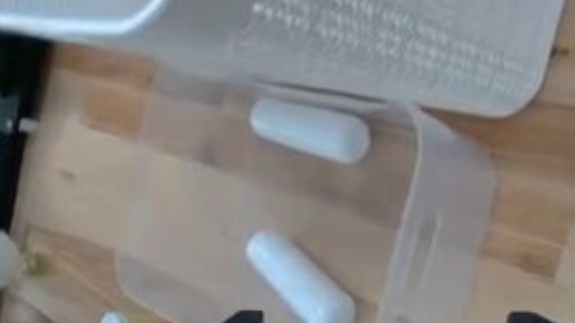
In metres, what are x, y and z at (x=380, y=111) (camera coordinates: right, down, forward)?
(0.052, -0.027, 0.380)

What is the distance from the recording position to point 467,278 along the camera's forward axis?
32.6 centimetres

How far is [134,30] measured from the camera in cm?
16.9

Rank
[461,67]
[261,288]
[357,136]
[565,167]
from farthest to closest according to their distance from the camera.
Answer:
[261,288] > [357,136] > [565,167] > [461,67]

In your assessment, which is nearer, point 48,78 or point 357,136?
point 357,136

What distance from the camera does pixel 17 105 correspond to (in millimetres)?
669

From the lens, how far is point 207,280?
474 mm

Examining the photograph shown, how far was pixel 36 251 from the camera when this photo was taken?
2.154ft

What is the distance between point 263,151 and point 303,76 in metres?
0.213

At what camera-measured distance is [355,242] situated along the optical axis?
1.267ft

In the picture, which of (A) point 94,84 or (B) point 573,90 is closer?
(B) point 573,90

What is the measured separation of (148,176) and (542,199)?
1.047 ft

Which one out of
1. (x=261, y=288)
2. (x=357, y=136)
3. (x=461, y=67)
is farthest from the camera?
(x=261, y=288)

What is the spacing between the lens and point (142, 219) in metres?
0.536

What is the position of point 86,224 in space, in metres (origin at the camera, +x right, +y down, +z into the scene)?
(-0.174, 0.055, 0.598)

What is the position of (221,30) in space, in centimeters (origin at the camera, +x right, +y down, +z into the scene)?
(-1.7, -3.3, 18.0)

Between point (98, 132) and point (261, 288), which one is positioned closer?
point (261, 288)

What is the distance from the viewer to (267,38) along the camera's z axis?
189 millimetres

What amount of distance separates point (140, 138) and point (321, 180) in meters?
0.197

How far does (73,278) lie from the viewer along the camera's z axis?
1.975 ft

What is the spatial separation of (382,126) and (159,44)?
213 mm

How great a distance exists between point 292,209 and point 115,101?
234 millimetres

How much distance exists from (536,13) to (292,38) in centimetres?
14.6
